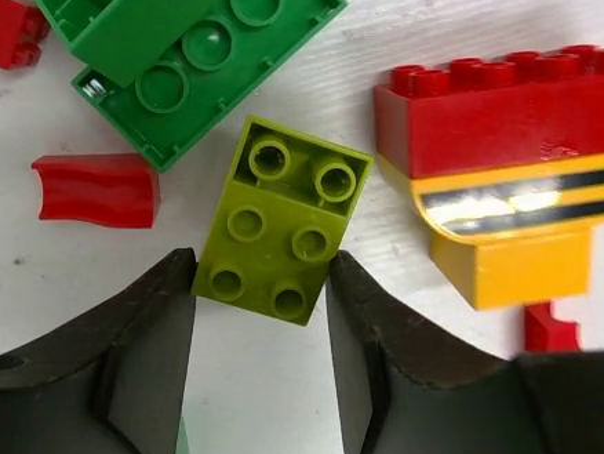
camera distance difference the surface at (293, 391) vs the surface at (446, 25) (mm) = 35
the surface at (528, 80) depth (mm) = 127
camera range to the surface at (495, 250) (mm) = 138
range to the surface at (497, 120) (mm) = 126
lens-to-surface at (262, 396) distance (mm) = 182
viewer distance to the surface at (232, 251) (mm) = 135
